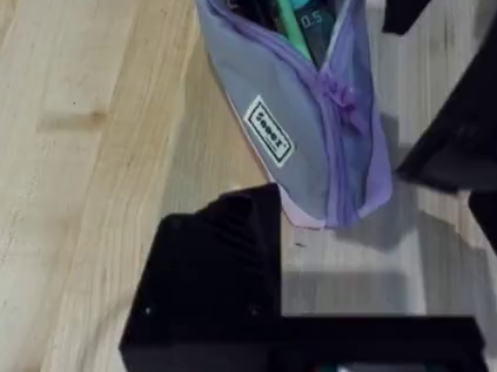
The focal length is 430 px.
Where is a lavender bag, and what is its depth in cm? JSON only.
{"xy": [294, 126], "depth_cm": 22.7}
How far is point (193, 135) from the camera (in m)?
0.299
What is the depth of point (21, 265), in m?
0.266
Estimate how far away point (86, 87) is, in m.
0.310
